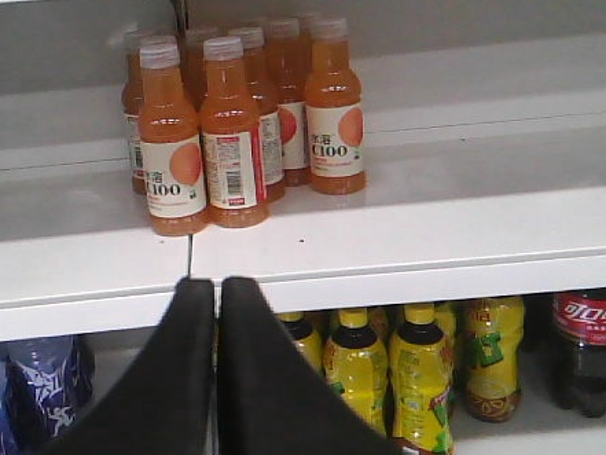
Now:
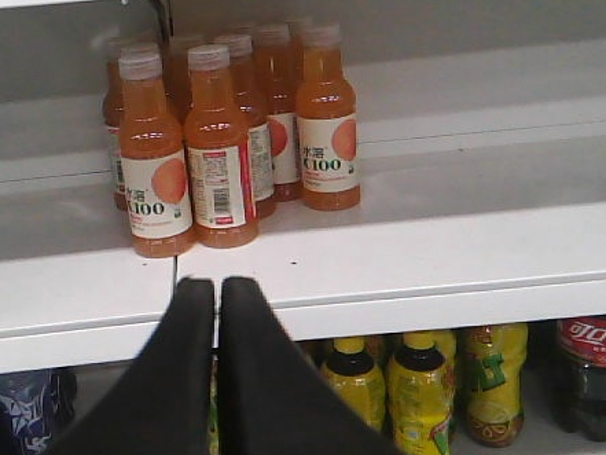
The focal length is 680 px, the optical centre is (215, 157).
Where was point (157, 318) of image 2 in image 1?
[174, 289]
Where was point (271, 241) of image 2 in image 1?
[280, 221]
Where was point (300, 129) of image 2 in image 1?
[308, 118]
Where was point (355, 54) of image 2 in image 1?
[361, 47]
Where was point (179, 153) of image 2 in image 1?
[194, 138]
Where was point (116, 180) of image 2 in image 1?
[134, 166]
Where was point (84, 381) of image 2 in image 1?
[101, 359]
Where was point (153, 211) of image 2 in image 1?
[170, 191]
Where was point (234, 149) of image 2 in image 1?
[246, 134]
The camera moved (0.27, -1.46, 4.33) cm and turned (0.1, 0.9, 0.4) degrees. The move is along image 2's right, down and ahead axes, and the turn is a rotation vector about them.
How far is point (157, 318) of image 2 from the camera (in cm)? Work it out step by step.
In image 1: (174, 289)
Lens distortion: small
Corrected for the turn = (174, 289) rotated by (-0.1, -0.9, -0.4) degrees = (164, 291)
Disparity in y = 291 - 318 = -27 px
Pixels from centre = 291 - 157 = 134 px
Depth = (focal length * move down - pixels from centre * move ahead) / disparity = (680 * (-1.46) - 134 * 4.33) / (-27) = (-992.8 - 580.22) / (-27) = -1573.02 / (-27) = 58.3 cm
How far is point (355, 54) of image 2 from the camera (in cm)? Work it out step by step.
In image 1: (361, 47)
Lens distortion: small
Corrected for the turn = (361, 47) rotated by (-0.1, -0.9, -0.4) degrees = (349, 48)
Disparity in x = 349 - 355 = -6 px, too small to triangulate
Depth by eye ≈ 85.1 cm
